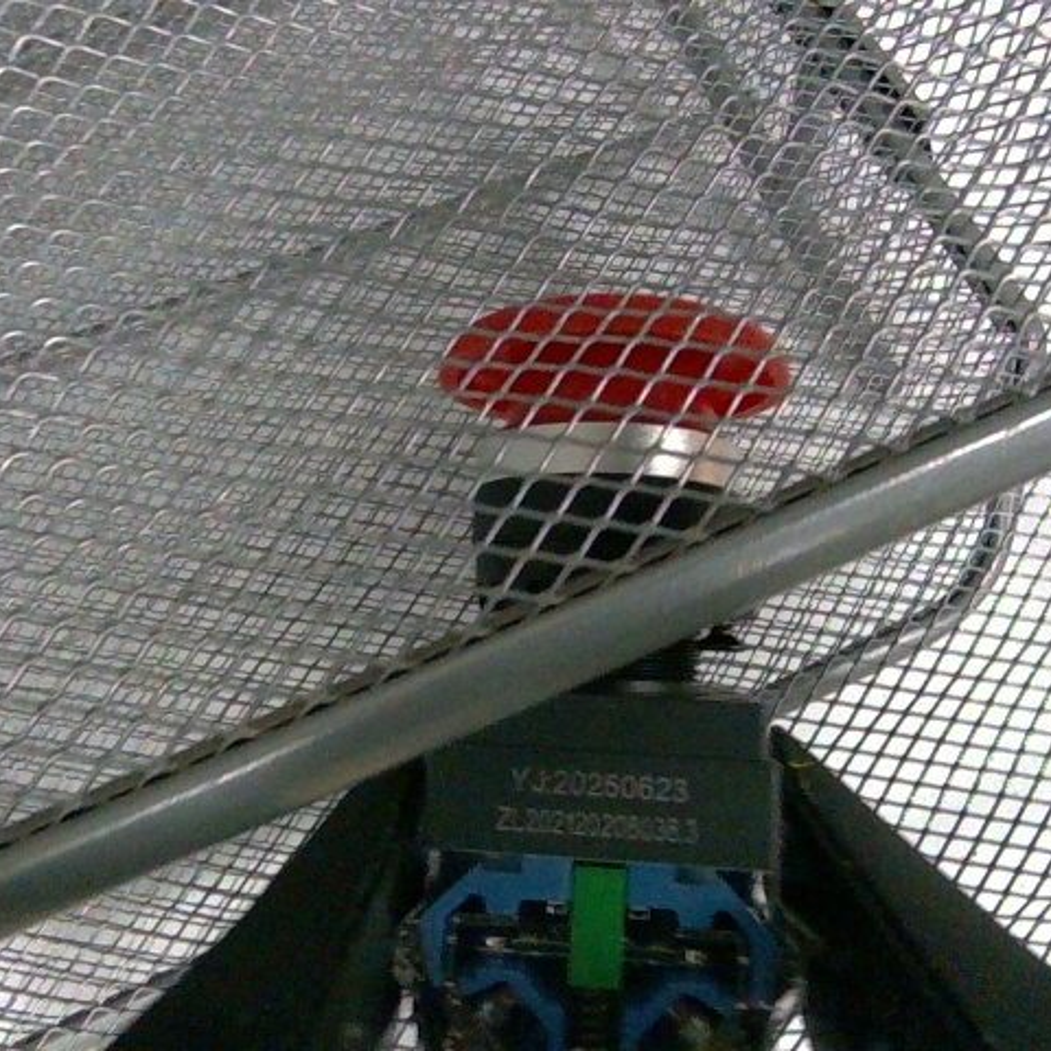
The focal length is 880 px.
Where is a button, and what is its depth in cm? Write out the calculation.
Location: (614, 362)
Opposite edges: (446, 357), (787, 365)
Apparent size = √((787 − 446)² + (365 − 357)²) = 341 px
True size ≈ 3.3 cm
Distance from the camera = focal length × true size ÷ apparent size = 880 × 3.3 ÷ 341 = 8.5 cm
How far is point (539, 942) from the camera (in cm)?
7.4
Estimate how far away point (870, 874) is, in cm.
7.3
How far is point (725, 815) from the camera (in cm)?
7.4
